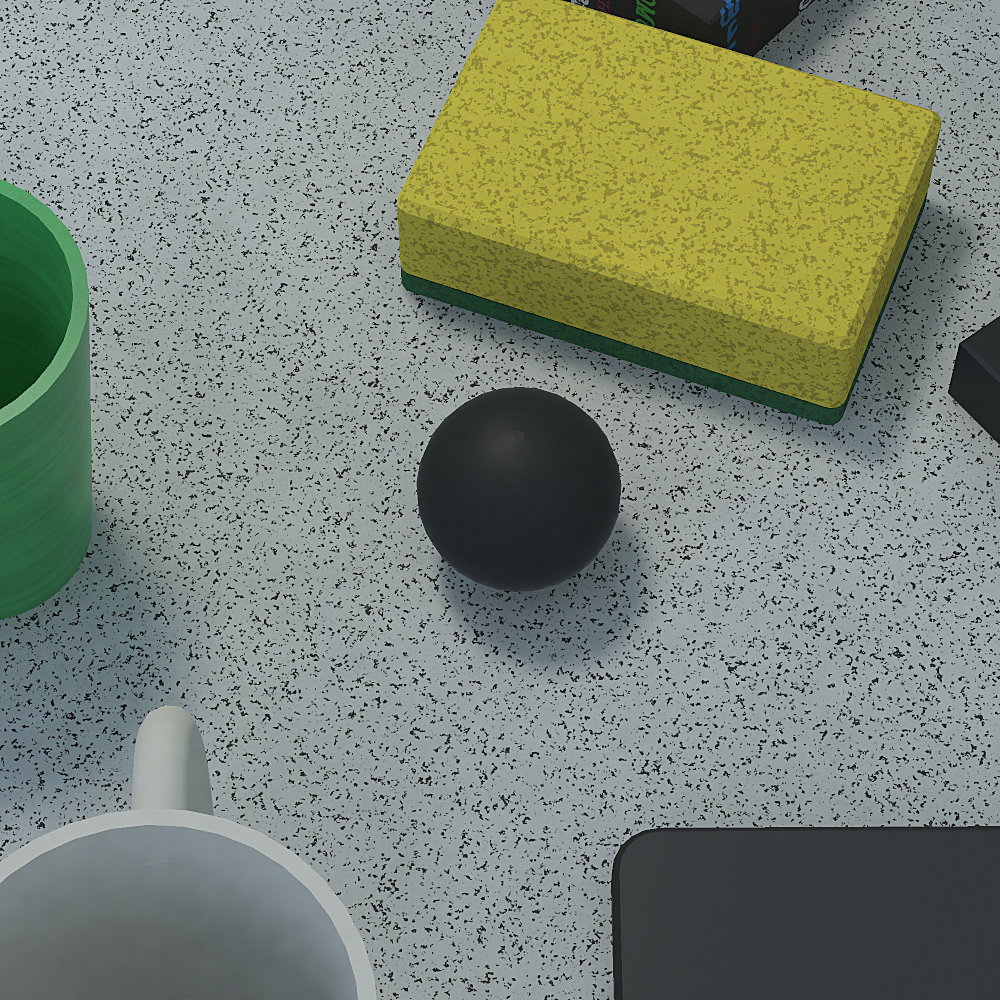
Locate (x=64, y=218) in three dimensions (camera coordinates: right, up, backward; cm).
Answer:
(-10.0, 6.5, -67.5)

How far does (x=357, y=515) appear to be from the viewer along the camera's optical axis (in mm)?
634

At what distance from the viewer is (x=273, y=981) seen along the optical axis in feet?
1.77

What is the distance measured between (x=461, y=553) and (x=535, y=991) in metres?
0.09

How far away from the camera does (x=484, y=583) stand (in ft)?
1.99

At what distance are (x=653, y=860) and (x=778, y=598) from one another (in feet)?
0.23

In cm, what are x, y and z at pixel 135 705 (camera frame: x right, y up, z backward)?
(-7.6, -4.3, -61.1)

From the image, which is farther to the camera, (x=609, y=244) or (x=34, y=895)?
(x=609, y=244)

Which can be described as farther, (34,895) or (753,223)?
(753,223)

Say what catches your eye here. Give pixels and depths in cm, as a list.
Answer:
- mug (172, 899): 51.7 cm
- sponge (668, 203): 63.5 cm

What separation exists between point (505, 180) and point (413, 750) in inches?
5.02

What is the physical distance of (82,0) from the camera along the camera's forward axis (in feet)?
2.32

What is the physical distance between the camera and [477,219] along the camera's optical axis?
0.63m

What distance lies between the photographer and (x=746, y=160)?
64.1 centimetres

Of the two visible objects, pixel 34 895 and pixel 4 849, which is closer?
pixel 34 895

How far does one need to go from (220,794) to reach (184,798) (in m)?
0.09

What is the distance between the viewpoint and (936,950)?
57.4cm

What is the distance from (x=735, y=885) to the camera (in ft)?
1.91
